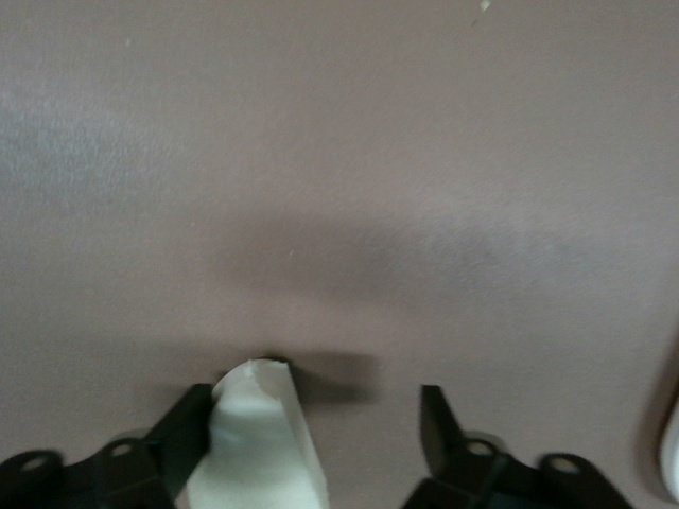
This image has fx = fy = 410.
Input: How far is the bun @ (260,439) from where the picture was taken, in inches?
Output: I'd say 5.1 in.
Input: How far is the surface at (343,221) from where the picture was taken, in inches?
Output: I'd say 6.3 in.
Input: How far is the surface at (495,266) from where the picture was taken, in inches?
Output: I'd say 6.8 in.
